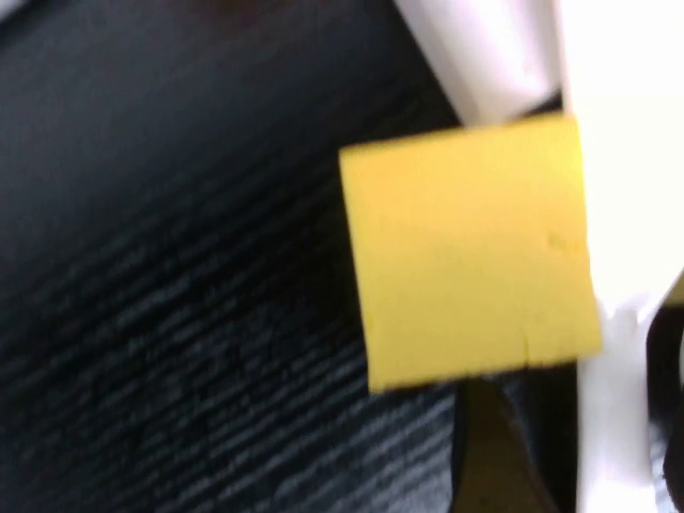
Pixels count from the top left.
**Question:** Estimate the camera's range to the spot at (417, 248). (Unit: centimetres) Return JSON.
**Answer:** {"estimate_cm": 9.4}

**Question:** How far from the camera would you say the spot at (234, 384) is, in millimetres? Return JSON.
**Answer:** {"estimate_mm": 141}

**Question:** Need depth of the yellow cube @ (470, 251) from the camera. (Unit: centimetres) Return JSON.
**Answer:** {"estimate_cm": 9.5}

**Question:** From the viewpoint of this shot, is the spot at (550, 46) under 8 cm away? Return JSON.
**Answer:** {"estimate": false}

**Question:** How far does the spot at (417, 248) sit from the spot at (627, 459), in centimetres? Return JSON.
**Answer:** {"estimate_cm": 6.6}

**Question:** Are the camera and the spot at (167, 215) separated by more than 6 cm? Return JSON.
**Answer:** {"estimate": true}

